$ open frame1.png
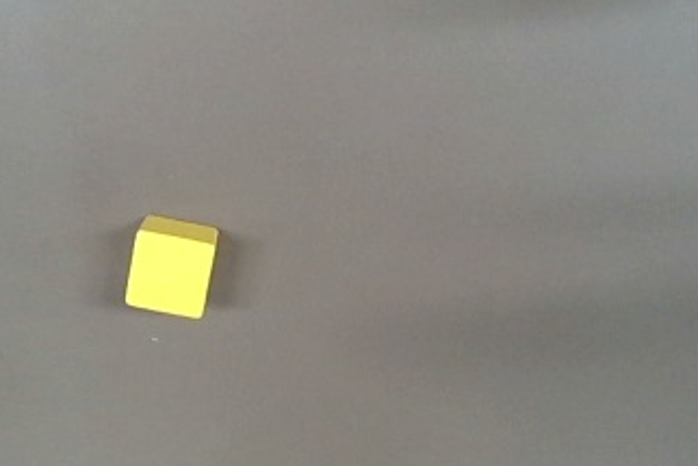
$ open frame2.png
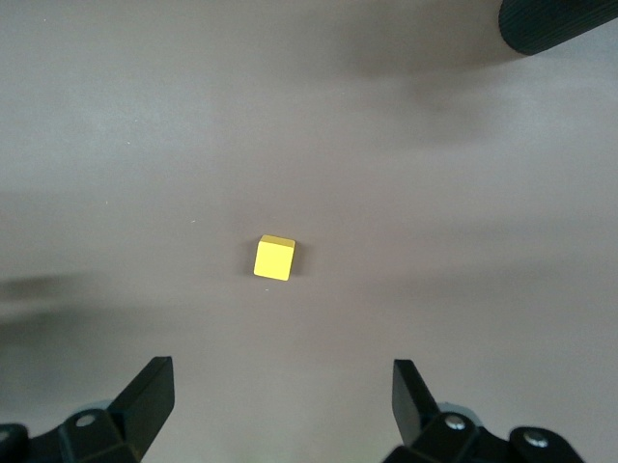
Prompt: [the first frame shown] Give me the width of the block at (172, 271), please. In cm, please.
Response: Around 5.3cm.

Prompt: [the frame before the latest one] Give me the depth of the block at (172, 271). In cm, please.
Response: Around 52.3cm.

